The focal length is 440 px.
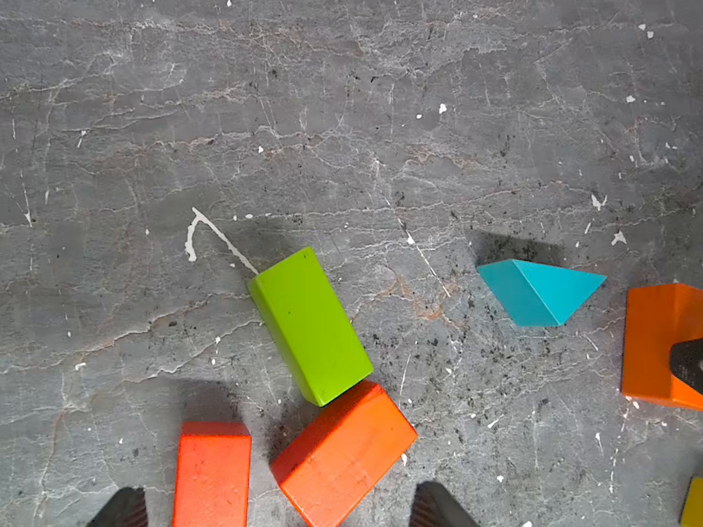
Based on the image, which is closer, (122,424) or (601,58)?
(122,424)

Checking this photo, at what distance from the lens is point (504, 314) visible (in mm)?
261

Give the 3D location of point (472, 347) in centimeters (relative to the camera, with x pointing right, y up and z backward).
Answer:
(6.3, -4.3, -25.0)

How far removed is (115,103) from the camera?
0.20 m

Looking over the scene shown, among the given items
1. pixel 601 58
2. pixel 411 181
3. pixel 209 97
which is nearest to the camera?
pixel 209 97

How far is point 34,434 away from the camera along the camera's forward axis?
6.64 inches

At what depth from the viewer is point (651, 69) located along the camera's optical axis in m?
0.33

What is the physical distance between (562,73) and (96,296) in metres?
0.30

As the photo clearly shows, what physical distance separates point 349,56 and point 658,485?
0.943ft

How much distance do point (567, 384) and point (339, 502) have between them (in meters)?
0.15

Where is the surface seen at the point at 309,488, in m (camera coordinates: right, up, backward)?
(-0.018, -0.088, -0.181)

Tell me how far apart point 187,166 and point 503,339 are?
0.627 ft

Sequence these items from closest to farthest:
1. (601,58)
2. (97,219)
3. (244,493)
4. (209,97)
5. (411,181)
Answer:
(244,493)
(97,219)
(209,97)
(411,181)
(601,58)

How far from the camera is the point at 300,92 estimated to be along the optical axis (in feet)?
0.78

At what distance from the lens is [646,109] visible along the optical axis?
323 millimetres

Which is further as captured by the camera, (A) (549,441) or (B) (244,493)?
(A) (549,441)

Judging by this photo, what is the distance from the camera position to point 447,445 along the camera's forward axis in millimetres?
237

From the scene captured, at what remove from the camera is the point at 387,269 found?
0.24 metres

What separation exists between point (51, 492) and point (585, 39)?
1.272 ft

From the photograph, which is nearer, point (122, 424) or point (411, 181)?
point (122, 424)

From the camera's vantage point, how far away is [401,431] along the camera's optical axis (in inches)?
7.82

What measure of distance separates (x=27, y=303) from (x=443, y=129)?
234mm

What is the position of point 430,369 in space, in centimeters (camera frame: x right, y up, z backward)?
(3.9, -5.3, -24.0)
